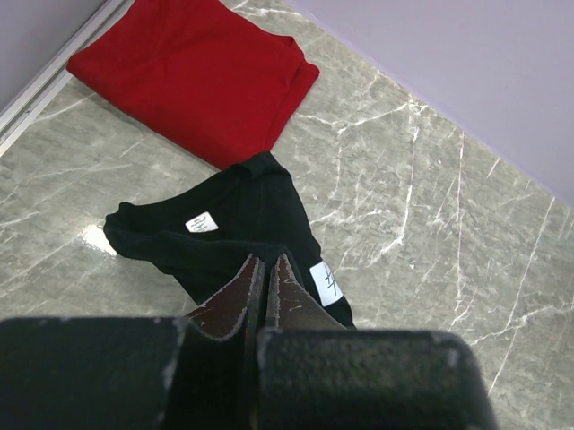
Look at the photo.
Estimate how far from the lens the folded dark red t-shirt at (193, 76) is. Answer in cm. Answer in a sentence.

From where the picture was taken, the folded dark red t-shirt at (193, 76) is about 42.0 centimeters away.

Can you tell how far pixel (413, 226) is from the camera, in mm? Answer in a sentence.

The z-distance from the camera to pixel (413, 226) is 529 millimeters.

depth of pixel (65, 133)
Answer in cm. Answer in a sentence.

The depth of pixel (65, 133) is 38.0 centimeters.

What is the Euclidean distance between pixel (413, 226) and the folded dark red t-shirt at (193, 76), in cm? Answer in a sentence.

The distance separating pixel (413, 226) and the folded dark red t-shirt at (193, 76) is roughly 37.1 centimeters.

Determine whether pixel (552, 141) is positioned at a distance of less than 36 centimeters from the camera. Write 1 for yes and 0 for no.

0

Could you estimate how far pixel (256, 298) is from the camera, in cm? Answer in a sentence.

The depth of pixel (256, 298) is 9.5 centimeters.

